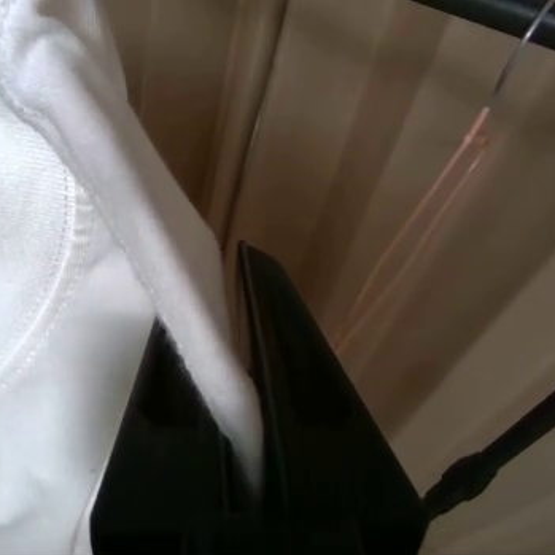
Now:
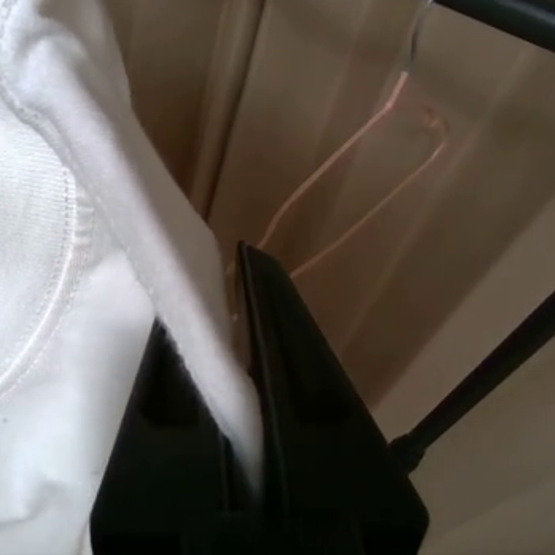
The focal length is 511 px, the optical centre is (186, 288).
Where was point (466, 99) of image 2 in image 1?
[496, 109]
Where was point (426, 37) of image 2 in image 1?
[453, 50]
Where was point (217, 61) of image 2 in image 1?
[229, 80]
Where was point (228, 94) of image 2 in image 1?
[242, 113]
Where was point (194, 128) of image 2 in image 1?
[205, 146]
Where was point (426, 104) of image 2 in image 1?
[454, 115]
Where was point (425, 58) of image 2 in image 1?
[452, 70]
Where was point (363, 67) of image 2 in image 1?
[386, 81]
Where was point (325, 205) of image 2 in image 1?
[347, 218]
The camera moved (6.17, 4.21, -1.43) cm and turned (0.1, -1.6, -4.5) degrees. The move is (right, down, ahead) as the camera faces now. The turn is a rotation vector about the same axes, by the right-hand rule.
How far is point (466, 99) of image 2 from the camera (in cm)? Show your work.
In image 1: (496, 109)
Lens distortion: too large to triangulate
Depth by eye ≈ 56.3 cm
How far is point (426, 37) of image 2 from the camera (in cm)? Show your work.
In image 1: (453, 50)
Lens distortion: too large to triangulate
Depth by eye ≈ 55.3 cm
